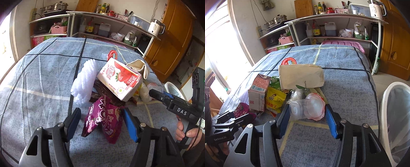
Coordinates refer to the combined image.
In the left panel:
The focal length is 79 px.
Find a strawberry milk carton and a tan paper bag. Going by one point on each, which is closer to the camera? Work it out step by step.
Strawberry milk carton: at (119, 78), depth ≈ 12.9 cm
Tan paper bag: at (139, 66), depth ≈ 17.5 cm
Depths: 12.9 < 17.5
Closer to the camera: strawberry milk carton
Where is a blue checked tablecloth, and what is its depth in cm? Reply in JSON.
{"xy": [38, 72], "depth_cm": 15.0}
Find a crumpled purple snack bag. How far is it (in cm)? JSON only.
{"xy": [106, 120], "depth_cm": 8.7}
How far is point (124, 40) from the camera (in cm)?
103.2
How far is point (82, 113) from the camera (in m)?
0.124
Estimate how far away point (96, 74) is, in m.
0.149
